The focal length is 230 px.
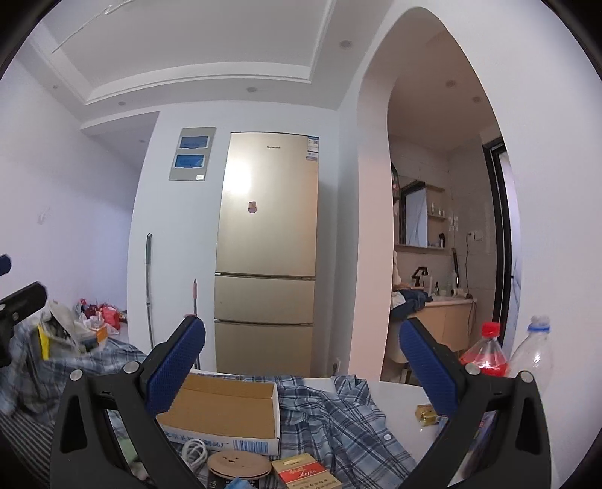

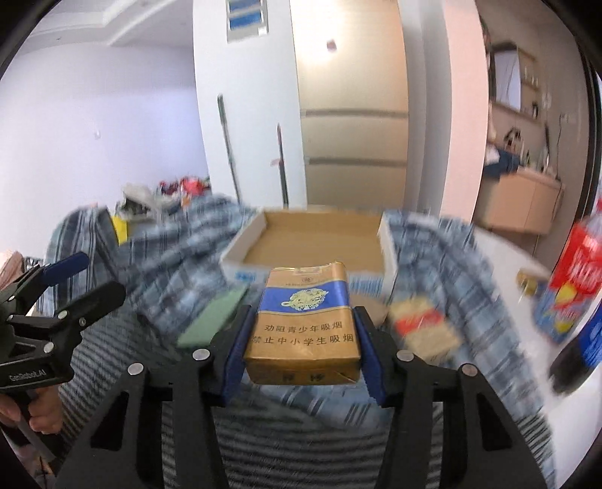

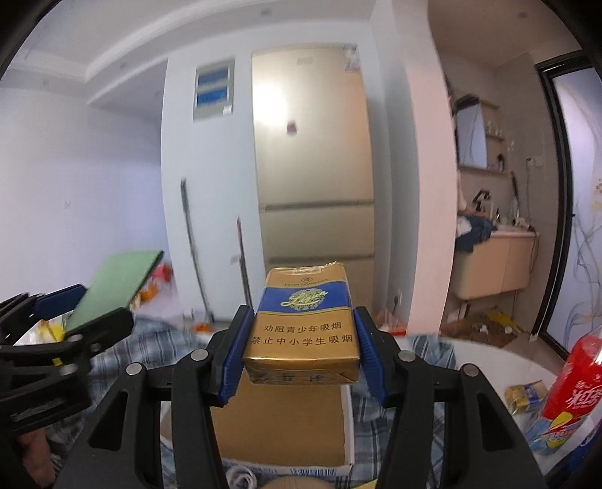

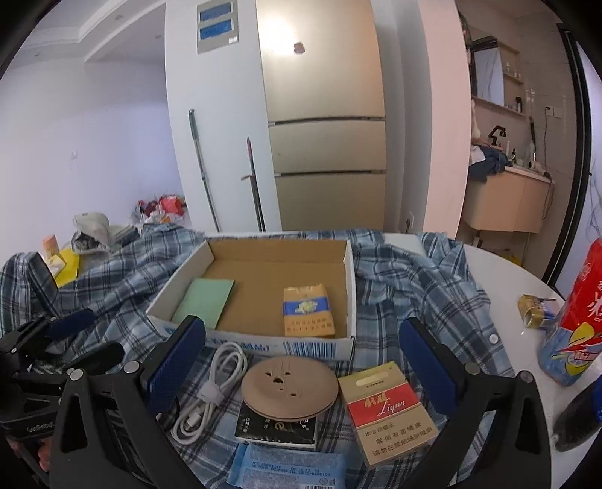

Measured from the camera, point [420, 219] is 3.9 ft away.
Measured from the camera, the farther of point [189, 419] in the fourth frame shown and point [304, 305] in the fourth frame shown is point [304, 305] in the fourth frame shown.
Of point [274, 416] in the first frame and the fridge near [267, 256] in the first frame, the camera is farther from the fridge near [267, 256] in the first frame.
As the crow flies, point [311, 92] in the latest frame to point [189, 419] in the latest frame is 3.6 ft.
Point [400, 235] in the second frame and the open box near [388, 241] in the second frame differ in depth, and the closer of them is the open box near [388, 241] in the second frame.
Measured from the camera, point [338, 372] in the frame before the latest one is 0.3 ft away.
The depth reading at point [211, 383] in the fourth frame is 0.6 ft.
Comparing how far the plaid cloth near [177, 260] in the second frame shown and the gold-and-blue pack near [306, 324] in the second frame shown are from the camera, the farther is the plaid cloth.
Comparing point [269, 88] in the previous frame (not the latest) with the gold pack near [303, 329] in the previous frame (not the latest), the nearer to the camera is the gold pack near [303, 329] in the previous frame (not the latest).
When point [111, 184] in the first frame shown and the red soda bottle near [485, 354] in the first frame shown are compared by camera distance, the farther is point [111, 184] in the first frame shown.
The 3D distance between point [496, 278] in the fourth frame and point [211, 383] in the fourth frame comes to 1.4 ft.
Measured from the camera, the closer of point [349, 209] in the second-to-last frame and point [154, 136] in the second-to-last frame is point [349, 209] in the second-to-last frame.
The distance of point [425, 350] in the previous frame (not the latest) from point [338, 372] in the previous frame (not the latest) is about 1.2 ft.
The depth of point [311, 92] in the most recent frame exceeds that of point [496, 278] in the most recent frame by 1.8 ft.
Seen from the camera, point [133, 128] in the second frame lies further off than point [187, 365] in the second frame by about 6.4 ft.
